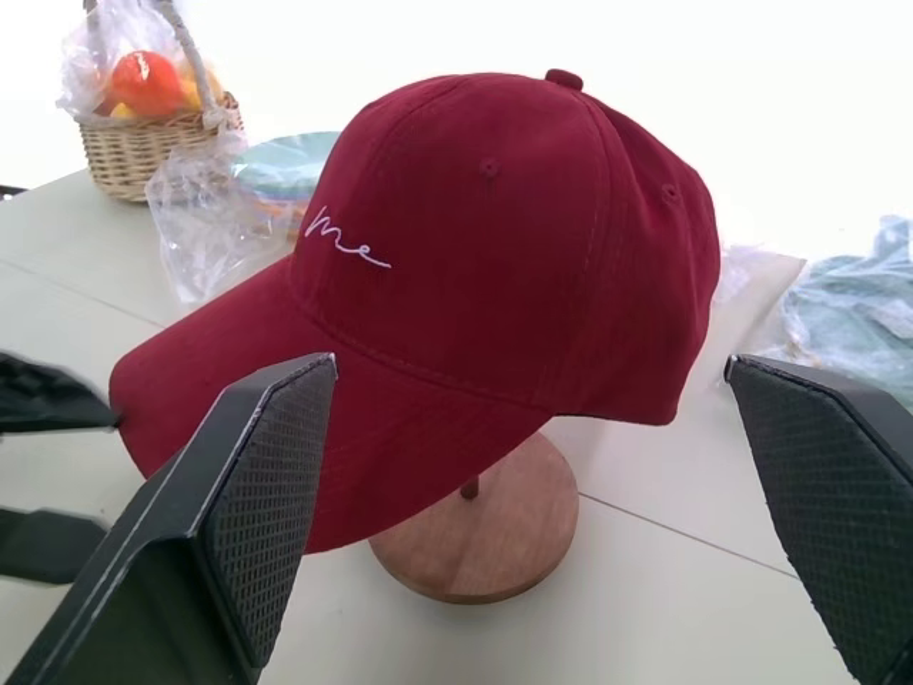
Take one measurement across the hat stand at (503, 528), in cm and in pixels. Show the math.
True size ~ 12.1 cm
Edges: (410, 589), (575, 483)
Size in pixels = sqrt((575 - 410)**2 + (589 - 483)**2) = 196 px
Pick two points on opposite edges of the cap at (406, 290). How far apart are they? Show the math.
True size ~ 13.0 cm
Edges: (345, 129), (475, 473)
Size in pixels = sqrt((475 - 345)**2 + (473 - 129)**2) = 368 px
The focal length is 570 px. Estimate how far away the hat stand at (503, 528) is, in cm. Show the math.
Depth = focal length * true size / size in pixels = 570 * 12.1 / 196 = 35.2 cm
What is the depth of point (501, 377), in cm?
18.0
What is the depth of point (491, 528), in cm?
33.5
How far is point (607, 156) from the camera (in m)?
0.179
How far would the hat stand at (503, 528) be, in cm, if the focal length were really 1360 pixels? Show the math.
Depth = focal length * true size / size in pixels = 1360 * 12.1 / 196 = 84.0 cm
